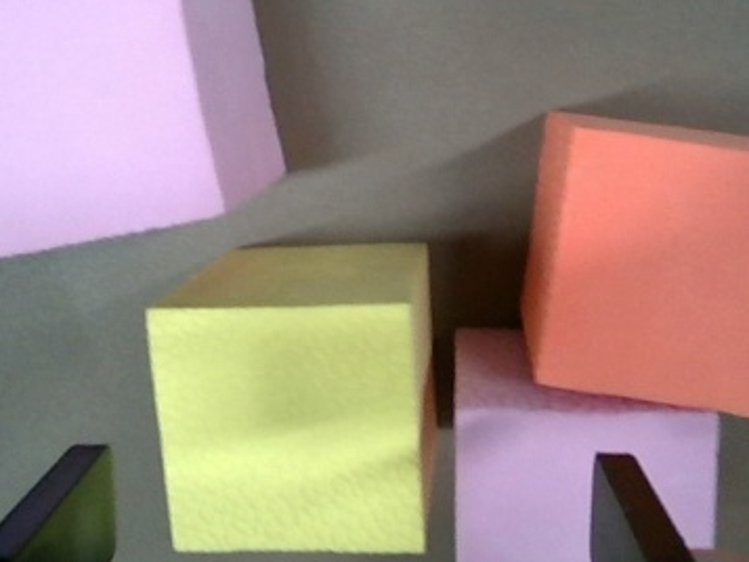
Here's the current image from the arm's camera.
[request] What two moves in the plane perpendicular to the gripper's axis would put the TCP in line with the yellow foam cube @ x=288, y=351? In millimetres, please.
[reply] 16 mm to the left, then 24 mm up
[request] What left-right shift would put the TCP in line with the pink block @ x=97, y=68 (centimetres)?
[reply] 5.7 cm to the left
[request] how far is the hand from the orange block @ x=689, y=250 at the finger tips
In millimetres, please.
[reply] 88 mm
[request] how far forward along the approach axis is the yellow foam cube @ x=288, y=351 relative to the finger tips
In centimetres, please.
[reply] 2.0 cm
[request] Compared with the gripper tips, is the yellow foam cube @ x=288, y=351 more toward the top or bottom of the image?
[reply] top
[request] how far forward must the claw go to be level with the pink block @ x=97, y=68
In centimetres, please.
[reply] 2.2 cm
